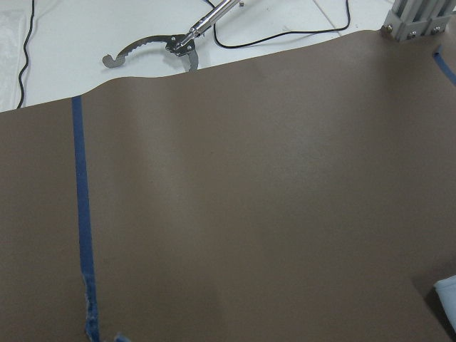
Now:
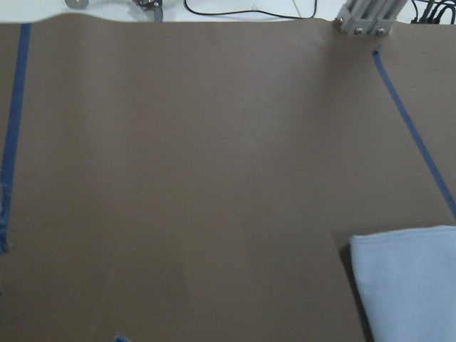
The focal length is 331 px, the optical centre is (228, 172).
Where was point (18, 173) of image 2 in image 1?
[95, 257]
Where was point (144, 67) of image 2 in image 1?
[197, 120]
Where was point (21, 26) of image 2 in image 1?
[71, 100]
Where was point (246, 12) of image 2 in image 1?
[279, 36]
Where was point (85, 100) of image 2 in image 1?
[146, 167]
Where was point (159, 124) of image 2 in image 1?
[223, 178]
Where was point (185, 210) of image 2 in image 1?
[271, 271]
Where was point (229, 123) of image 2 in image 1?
[296, 164]
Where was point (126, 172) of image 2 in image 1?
[201, 237]
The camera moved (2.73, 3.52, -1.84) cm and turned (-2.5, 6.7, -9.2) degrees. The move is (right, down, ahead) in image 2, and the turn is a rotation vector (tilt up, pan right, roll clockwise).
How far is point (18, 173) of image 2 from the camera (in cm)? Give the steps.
Match in image 1: (95, 257)
Lens distortion: small
Corrected for the turn = (95, 257) rotated by (2.5, -6.7, 9.2) degrees = (38, 220)
Disparity in y = 220 - 173 = 47 px
Pixels from centre = 220 - 172 = 48 px
Depth = (focal length * move down - pixels from centre * move ahead) / disparity = (331 * 3.52 - 48 * (-1.84)) / 47 = (1165.12 - (-88.32)) / 47 = 1253.44 / 47 = 26.7 cm
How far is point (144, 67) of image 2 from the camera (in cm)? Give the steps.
Match in image 1: (197, 120)
Lens distortion: small
Corrected for the turn = (197, 120) rotated by (2.5, -6.7, 9.2) degrees = (167, 97)
Disparity in y = 97 - 67 = 30 px
Pixels from centre = 97 - 172 = -75 px
Depth = (focal length * move down - pixels from centre * move ahead) / disparity = (331 * 3.52 - (-75) * (-1.84)) / 30 = (1165.12 - 138) / 30 = 1027.12 / 30 = 34.2 cm
